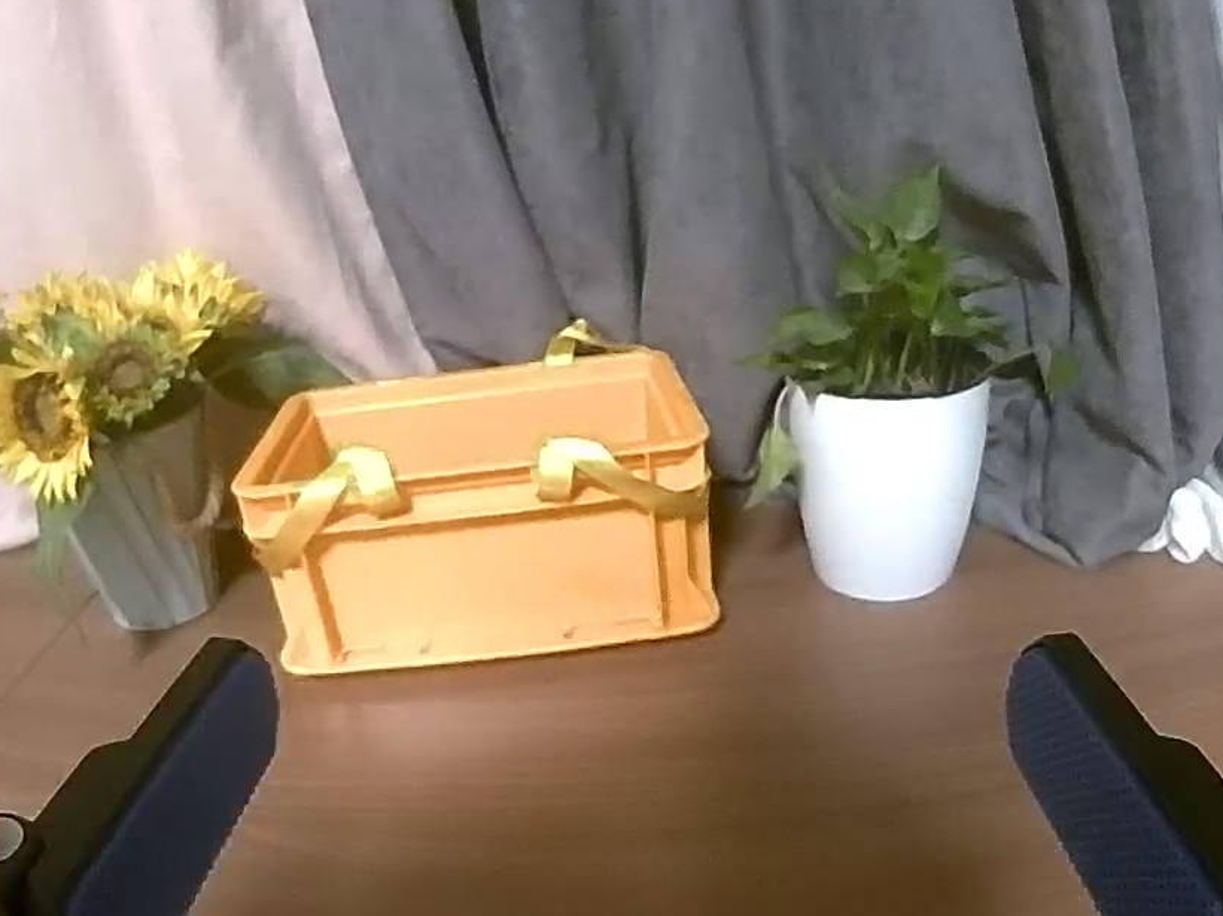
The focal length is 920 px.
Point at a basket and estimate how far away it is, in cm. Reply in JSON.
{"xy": [505, 510], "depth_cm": 53.0}
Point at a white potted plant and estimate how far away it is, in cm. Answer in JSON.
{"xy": [887, 368], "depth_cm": 58.1}
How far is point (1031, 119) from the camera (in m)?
0.564
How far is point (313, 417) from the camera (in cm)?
66.6
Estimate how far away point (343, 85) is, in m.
0.699
